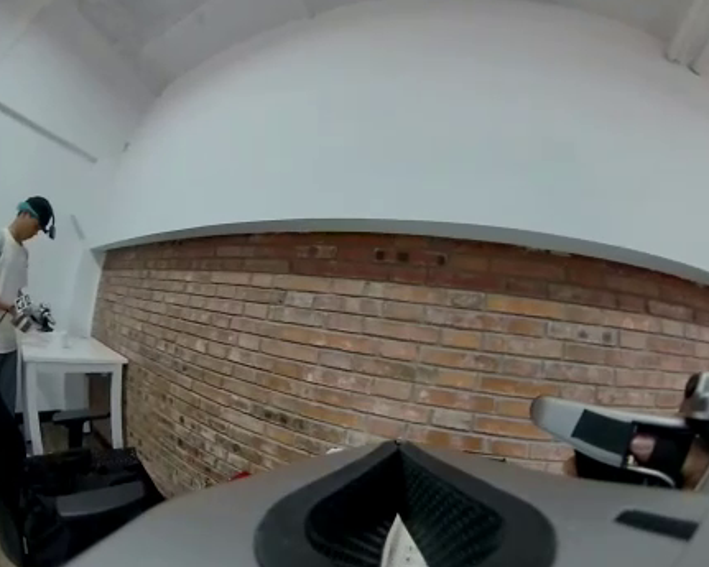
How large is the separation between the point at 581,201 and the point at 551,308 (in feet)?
1.025

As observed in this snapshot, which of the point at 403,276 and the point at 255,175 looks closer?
the point at 403,276

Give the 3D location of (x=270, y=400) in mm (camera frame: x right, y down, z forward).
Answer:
(-301, 394, 797)

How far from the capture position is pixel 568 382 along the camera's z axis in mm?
500

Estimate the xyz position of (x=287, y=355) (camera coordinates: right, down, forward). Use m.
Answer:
(-0.233, 0.240, 0.818)

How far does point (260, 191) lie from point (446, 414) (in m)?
0.944

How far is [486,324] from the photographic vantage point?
63.0 cm

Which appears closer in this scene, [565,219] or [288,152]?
[565,219]

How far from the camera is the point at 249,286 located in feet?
3.134

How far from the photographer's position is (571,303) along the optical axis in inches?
21.89

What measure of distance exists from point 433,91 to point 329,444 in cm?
122.9

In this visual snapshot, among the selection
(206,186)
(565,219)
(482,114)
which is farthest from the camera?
(206,186)

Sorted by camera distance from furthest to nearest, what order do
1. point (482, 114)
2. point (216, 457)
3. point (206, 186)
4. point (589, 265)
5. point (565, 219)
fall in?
point (206, 186), point (216, 457), point (482, 114), point (589, 265), point (565, 219)

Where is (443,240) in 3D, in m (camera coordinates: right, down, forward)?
(0.271, -0.138, 0.741)

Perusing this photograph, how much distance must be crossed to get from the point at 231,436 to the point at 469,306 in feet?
3.217

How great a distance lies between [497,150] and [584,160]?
265mm

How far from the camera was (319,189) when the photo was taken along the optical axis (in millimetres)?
770

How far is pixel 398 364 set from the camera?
26.93 inches

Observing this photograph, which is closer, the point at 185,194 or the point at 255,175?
the point at 255,175

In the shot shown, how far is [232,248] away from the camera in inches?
41.11

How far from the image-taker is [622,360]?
1.477 feet

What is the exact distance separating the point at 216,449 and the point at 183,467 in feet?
1.005

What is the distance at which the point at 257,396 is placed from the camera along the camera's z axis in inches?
32.20
